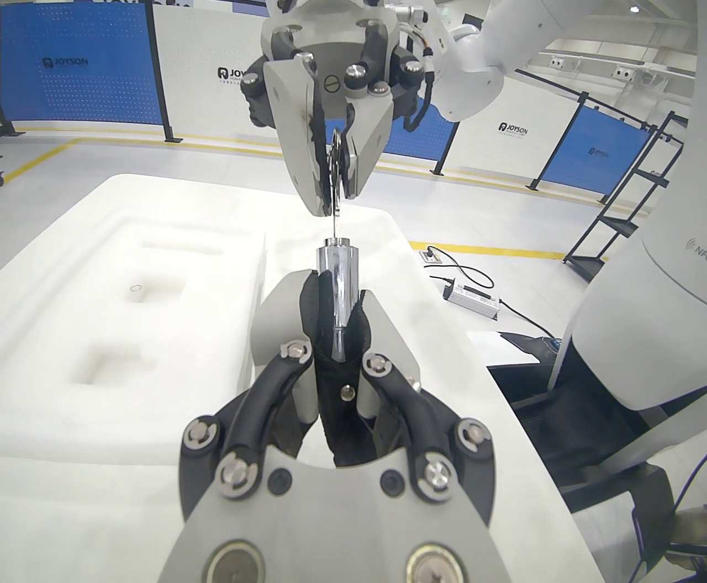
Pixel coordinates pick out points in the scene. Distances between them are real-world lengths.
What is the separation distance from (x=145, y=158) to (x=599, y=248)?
13.467ft

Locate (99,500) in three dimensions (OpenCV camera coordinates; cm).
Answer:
(-16.1, 13.8, 16.1)

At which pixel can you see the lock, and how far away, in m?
[339, 276], 0.112 m

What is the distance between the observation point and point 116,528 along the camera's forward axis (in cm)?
15.3

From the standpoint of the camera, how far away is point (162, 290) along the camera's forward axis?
10.73 inches

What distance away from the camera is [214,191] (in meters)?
0.532

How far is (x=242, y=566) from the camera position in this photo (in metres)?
0.046

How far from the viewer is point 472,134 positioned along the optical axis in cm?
288.3

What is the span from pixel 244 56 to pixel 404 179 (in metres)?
1.833

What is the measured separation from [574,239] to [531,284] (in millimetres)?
1263

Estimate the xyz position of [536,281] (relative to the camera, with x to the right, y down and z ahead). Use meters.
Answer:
(1.365, -0.101, 1.767)

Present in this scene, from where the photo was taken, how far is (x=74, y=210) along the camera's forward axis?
39.1cm

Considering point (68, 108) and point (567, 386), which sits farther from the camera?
point (68, 108)

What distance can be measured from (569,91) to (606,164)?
1.268m

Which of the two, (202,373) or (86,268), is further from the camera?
(86,268)

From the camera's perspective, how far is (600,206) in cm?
348.6

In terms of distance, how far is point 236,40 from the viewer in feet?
6.812

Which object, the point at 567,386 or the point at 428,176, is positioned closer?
the point at 567,386
